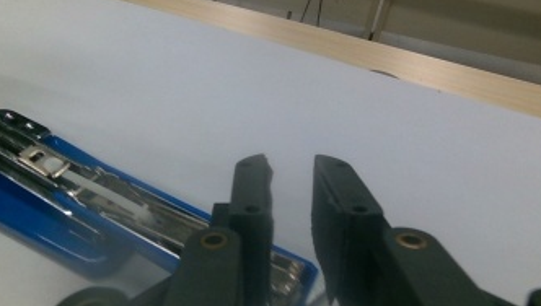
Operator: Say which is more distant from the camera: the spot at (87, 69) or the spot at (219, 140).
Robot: the spot at (87, 69)
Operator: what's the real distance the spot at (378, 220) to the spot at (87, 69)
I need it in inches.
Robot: 10.8 in
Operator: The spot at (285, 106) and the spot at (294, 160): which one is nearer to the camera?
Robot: the spot at (294, 160)
